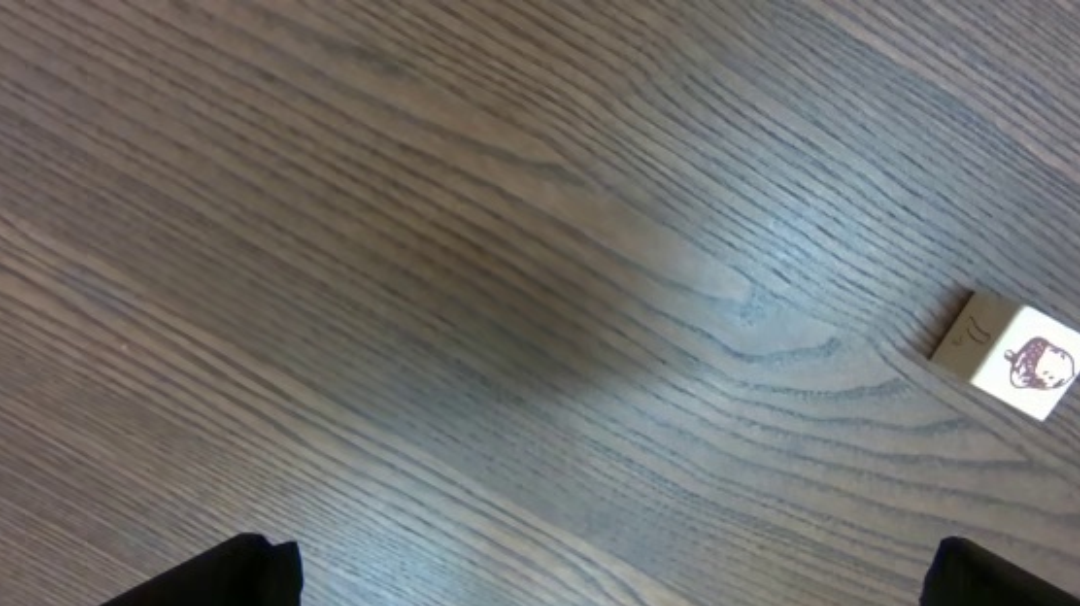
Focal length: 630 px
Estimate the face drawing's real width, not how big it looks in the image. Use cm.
2.0 centimetres
